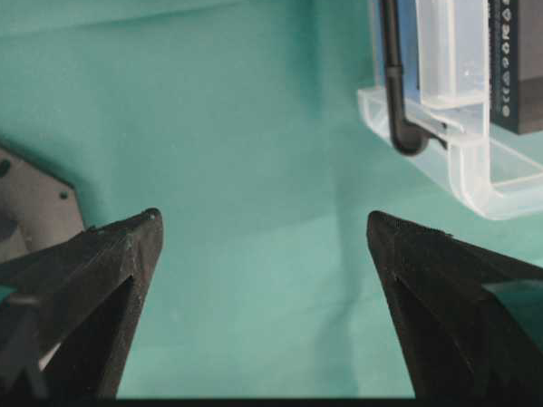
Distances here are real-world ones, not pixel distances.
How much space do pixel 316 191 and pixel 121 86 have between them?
15.0cm

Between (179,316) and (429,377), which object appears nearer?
(429,377)

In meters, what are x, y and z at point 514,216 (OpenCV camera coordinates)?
(0.112, 0.006, 0.269)

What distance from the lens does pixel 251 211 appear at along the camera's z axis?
407mm

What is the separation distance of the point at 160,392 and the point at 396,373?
0.193 metres

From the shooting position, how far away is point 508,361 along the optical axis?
9.0 centimetres

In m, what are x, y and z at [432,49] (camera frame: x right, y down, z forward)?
(0.068, -0.065, 0.246)

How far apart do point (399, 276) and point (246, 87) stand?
0.258 metres

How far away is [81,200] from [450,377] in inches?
12.17

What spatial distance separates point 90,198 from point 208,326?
5.22 inches

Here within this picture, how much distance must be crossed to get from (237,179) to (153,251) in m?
0.241

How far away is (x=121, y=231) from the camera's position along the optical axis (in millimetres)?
138

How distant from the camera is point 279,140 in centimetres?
39.3

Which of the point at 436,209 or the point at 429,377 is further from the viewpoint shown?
the point at 436,209

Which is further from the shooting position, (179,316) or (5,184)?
(179,316)

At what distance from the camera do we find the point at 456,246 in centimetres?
12.6

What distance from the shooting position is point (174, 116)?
376 mm

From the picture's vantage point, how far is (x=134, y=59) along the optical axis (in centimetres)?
36.0

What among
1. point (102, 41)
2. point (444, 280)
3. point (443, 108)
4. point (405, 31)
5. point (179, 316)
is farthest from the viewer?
point (179, 316)

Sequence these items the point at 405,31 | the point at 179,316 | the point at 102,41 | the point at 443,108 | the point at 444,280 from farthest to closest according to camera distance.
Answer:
the point at 179,316, the point at 102,41, the point at 405,31, the point at 443,108, the point at 444,280

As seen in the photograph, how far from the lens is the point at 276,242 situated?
41.9cm

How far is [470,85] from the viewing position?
0.244 m

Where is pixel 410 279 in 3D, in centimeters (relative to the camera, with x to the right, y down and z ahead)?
(3.2, 1.7, 13.3)
